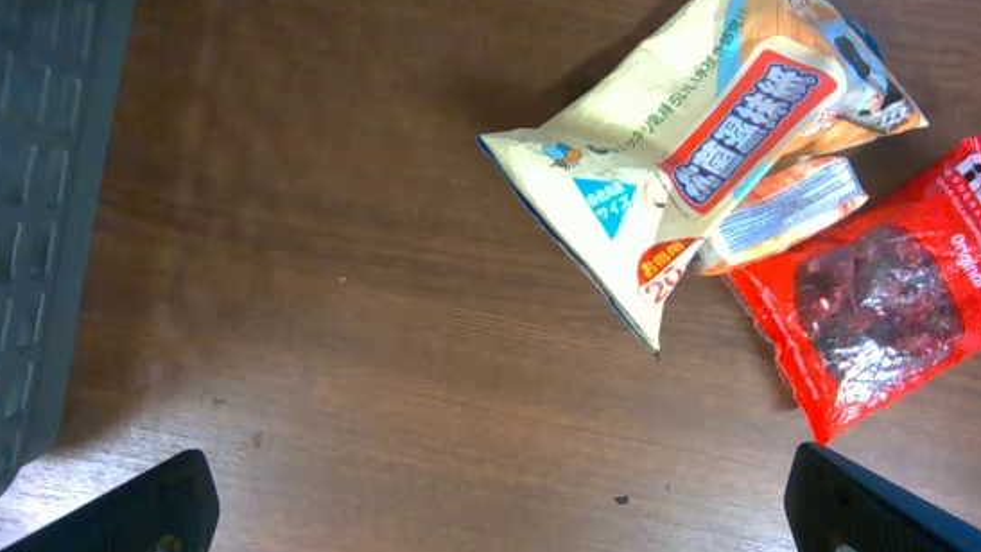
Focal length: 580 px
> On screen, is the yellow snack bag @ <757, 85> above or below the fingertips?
above
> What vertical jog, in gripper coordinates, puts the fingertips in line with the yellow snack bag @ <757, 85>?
3.1 cm up
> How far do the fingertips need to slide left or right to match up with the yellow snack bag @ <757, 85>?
12.2 cm right
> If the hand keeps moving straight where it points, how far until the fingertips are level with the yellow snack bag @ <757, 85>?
~22.1 cm
